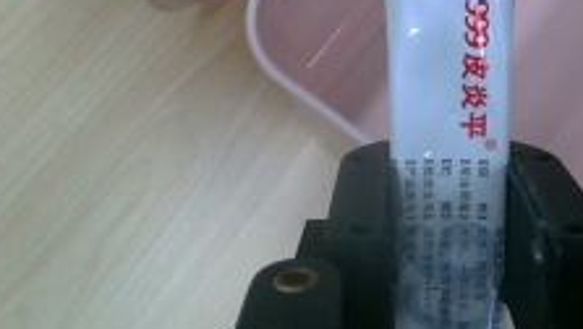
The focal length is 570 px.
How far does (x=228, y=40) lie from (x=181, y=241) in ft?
0.359

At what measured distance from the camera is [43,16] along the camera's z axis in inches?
12.99

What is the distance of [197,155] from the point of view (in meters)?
0.310

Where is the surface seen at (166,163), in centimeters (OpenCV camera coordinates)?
(-6.3, -0.1, 31.1)

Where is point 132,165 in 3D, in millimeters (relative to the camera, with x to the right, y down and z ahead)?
(-81, 0, 314)

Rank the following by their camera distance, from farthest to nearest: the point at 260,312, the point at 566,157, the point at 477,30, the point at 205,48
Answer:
the point at 205,48 > the point at 566,157 > the point at 477,30 > the point at 260,312

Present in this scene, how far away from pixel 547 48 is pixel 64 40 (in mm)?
262

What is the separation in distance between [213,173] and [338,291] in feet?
0.794

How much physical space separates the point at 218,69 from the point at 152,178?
0.219 ft

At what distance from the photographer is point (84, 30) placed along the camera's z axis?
1.071 ft

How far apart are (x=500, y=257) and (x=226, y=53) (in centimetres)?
24.5

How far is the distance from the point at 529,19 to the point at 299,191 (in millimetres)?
158

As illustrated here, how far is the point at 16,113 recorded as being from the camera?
0.324 meters

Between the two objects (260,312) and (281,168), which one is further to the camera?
(281,168)

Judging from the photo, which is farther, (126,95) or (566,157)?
(126,95)

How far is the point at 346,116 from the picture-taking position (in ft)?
0.995

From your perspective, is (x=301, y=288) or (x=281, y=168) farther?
(x=281, y=168)

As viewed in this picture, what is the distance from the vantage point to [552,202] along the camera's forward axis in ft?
0.263

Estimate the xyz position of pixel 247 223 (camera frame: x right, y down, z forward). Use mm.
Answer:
(-21, 30, 302)

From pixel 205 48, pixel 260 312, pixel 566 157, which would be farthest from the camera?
pixel 205 48

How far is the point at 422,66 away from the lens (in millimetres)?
92

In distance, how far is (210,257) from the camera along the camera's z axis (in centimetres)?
30.2

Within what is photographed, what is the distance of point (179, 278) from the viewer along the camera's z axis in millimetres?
302
